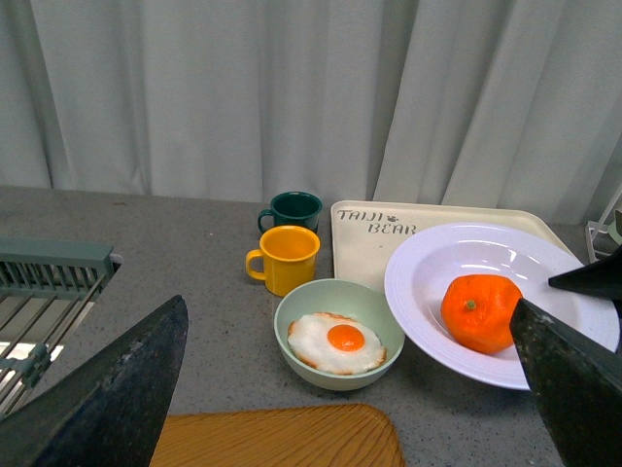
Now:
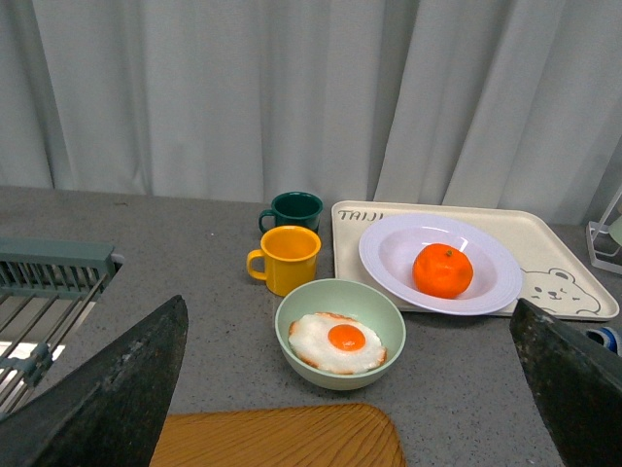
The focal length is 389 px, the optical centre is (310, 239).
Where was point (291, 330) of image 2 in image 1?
[290, 330]
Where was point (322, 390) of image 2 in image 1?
[321, 390]
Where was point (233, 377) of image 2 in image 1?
[232, 378]
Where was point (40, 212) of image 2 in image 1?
[38, 212]
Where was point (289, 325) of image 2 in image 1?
[288, 325]
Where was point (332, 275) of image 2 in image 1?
[332, 275]
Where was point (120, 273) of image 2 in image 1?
[119, 273]
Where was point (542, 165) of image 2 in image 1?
[542, 165]
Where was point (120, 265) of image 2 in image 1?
[118, 265]
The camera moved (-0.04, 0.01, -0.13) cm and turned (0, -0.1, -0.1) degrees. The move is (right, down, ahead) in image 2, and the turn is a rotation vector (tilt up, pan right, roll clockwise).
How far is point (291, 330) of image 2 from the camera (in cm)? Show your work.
In image 1: (290, 330)
Lens distortion: small
With the camera's turn undone = (290, 330) rotated by (0, 0.1, 0.1) degrees = (291, 330)
Disparity in x = 291 − 291 = 0 px, too small to triangulate
Depth ≈ 42.9 cm
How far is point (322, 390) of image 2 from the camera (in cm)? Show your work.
In image 1: (321, 390)
Lens distortion: small
With the camera's turn undone = (321, 390) rotated by (0, 0.1, 0.1) degrees = (321, 390)
Disparity in x = 321 − 322 = -1 px, too small to triangulate
Depth ≈ 39.8 cm
